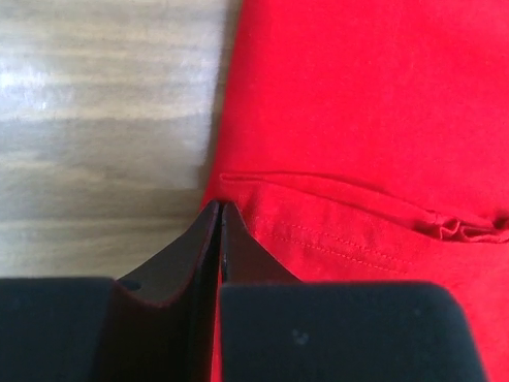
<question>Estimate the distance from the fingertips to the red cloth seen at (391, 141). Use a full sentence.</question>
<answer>The red cloth seen at (391, 141) lies roughly 8.1 cm from the fingertips.</answer>
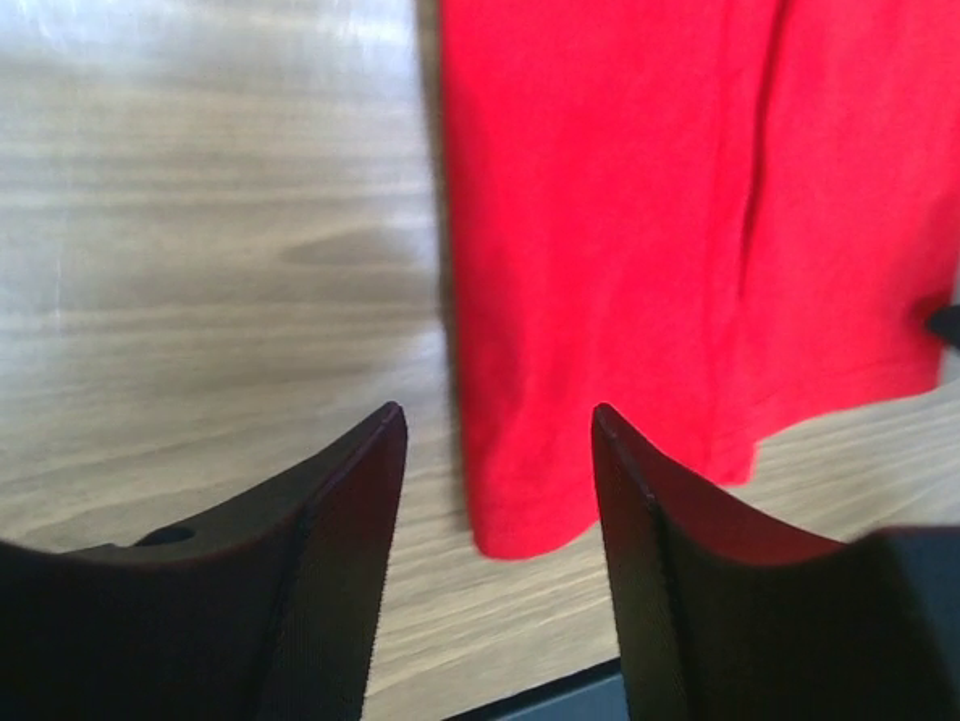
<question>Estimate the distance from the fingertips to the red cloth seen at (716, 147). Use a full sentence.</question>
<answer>The red cloth seen at (716, 147) lies roughly 11.5 cm from the fingertips.</answer>
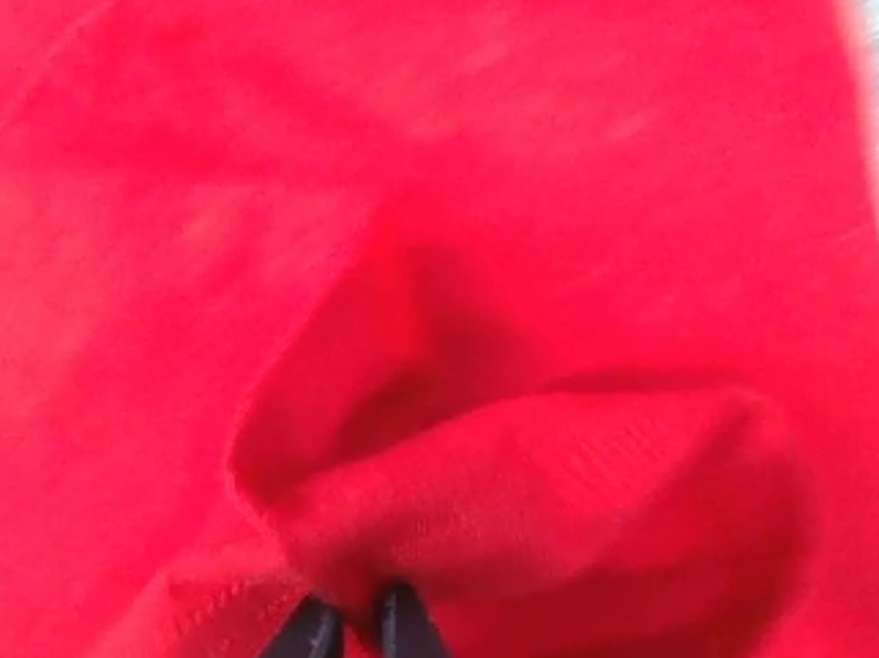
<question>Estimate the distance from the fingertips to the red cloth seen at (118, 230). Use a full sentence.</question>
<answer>The red cloth seen at (118, 230) lies roughly 8.3 cm from the fingertips.</answer>
